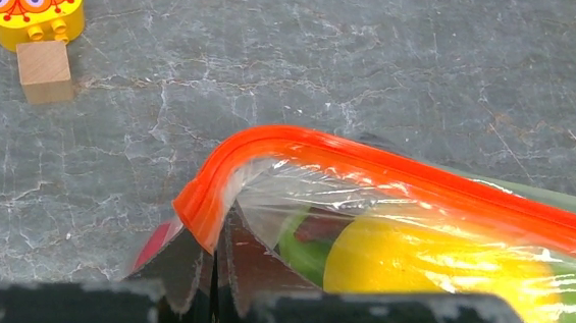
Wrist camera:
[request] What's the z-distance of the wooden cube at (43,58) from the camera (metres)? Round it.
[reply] 0.28 m
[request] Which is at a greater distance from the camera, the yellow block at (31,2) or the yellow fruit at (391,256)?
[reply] the yellow block
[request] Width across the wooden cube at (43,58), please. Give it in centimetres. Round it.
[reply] 3 cm
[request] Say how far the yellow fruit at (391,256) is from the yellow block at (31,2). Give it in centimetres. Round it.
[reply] 27 cm
